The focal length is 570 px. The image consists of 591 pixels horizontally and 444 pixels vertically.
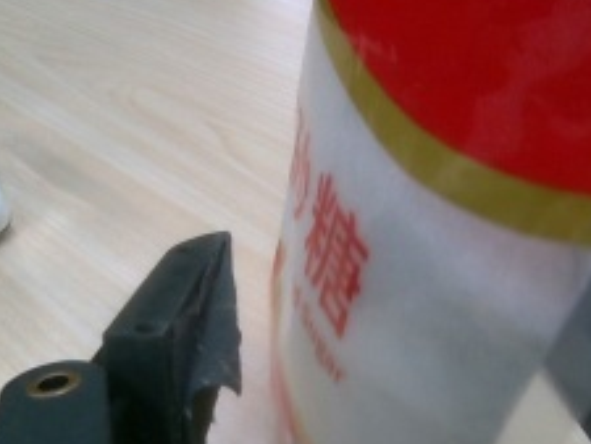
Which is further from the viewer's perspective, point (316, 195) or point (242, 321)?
point (242, 321)

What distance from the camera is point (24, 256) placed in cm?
25.3

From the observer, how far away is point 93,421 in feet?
0.201

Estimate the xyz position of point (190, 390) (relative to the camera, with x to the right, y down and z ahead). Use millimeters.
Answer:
(-14, 23, 77)

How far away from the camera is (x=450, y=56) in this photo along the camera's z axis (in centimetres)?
6.6

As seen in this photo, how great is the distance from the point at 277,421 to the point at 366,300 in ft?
0.393

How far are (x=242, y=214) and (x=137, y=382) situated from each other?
0.702ft

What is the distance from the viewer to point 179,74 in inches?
16.01

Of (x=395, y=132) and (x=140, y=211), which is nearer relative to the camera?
(x=395, y=132)

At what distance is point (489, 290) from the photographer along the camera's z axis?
0.072m

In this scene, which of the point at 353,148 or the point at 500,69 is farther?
the point at 353,148

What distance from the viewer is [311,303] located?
0.349 feet

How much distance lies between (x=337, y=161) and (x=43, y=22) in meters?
0.457

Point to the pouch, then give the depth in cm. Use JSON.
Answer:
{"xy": [484, 222], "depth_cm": 6.9}

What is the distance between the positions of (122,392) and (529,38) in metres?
0.063

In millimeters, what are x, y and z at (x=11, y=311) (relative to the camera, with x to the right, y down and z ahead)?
(-110, 35, 228)

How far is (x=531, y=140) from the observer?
62 millimetres

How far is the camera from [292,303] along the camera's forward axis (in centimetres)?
9.5
